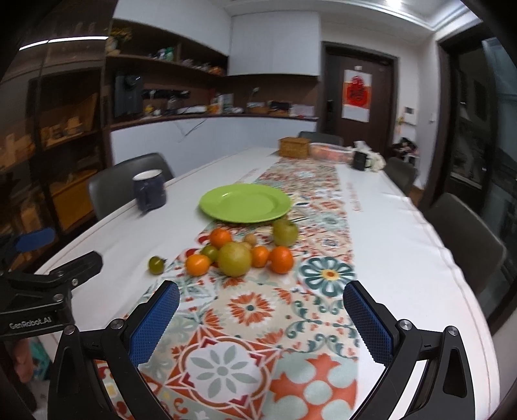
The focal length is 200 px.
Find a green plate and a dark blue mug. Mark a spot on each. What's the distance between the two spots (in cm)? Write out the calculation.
Green plate: pixel (236, 203), depth ≈ 48.8 cm
Dark blue mug: pixel (149, 183), depth ≈ 42.2 cm
Difference across the image ≈ 21.3 cm
Depth difference = 48.8 − 42.2 = 6.6 cm
Total distance = √(difference across the image² + depth difference²) = √(21.3² + 6.6²) = 22.3 cm
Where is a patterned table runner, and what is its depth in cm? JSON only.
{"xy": [264, 344], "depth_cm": 19.1}
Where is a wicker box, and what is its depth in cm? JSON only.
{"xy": [291, 146], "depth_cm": 101.5}
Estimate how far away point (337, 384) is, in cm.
14.3
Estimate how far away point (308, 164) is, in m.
0.943
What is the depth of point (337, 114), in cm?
208.5
